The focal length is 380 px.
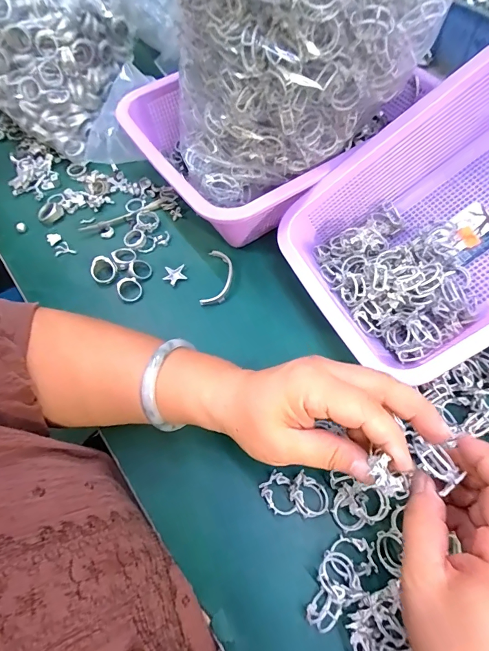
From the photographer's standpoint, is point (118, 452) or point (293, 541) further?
point (118, 452)

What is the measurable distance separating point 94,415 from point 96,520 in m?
0.092

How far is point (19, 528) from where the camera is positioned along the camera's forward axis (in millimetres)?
180

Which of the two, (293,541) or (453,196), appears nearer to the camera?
(293,541)

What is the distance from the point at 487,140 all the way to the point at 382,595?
0.388 meters

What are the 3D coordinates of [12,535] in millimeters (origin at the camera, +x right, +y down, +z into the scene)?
(-106, 97, 176)

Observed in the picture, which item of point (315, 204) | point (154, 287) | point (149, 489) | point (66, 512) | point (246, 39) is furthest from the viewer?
point (154, 287)

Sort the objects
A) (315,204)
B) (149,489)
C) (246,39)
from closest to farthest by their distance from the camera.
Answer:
(246,39)
(149,489)
(315,204)

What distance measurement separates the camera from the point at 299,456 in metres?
0.220

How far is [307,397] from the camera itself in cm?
20.9

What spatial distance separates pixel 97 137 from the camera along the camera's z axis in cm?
46.3

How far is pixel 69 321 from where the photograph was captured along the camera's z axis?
29.6 centimetres

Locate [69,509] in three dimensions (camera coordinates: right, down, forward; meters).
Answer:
(-0.094, 0.100, 0.206)

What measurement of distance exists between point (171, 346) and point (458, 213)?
11.25 inches

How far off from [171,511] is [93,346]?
0.459 ft

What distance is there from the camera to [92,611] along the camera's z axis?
177 mm

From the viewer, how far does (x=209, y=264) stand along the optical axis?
0.397m

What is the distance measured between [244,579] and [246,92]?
353 mm

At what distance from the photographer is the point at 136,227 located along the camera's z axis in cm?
41.7

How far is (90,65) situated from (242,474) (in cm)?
46.6

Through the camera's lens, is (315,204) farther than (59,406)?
Yes

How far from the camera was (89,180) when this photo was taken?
45.5cm

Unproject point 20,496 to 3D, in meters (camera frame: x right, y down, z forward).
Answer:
(-0.114, 0.088, 0.195)
